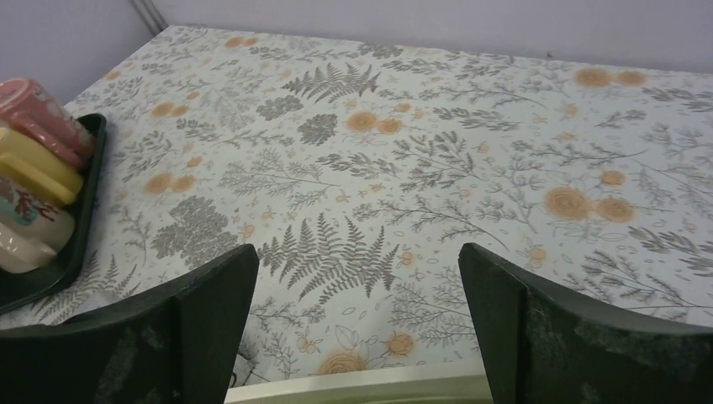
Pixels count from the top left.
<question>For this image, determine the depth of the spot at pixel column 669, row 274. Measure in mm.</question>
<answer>293 mm</answer>
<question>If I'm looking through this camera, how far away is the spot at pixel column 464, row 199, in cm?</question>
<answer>37.6 cm</answer>
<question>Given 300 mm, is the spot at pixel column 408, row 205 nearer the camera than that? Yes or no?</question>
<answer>No</answer>
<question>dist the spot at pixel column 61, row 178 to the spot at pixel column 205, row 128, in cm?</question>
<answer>19.8 cm</answer>
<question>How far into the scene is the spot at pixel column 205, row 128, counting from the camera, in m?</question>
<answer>0.547 m</answer>
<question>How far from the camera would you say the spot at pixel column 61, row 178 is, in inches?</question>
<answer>19.2 in</answer>
